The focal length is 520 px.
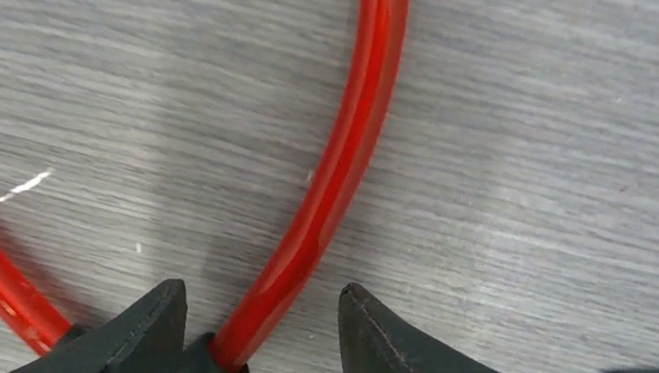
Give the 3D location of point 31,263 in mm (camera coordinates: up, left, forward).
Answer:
(-24, 95, 154)

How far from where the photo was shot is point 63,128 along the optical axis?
0.150m

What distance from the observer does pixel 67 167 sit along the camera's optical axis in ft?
0.496

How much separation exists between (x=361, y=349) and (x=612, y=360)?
3.88 inches

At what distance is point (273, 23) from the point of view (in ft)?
0.483

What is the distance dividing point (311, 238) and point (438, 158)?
4.3 centimetres

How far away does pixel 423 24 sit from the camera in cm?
14.8

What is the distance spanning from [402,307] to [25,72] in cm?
13.3

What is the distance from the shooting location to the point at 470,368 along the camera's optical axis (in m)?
0.085

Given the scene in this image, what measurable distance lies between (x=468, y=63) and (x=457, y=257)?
55mm

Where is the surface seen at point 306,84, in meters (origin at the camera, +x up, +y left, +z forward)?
(0.029, 0.007, 0.149)

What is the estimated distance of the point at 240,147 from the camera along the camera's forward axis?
15.1cm

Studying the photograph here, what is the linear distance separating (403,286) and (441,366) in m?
0.074

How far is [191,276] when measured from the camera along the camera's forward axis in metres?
0.156

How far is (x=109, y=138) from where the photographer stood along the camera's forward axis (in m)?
0.150

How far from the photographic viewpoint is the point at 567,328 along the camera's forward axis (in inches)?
6.33

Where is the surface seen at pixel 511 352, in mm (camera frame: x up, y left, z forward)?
(-51, -55, 161)
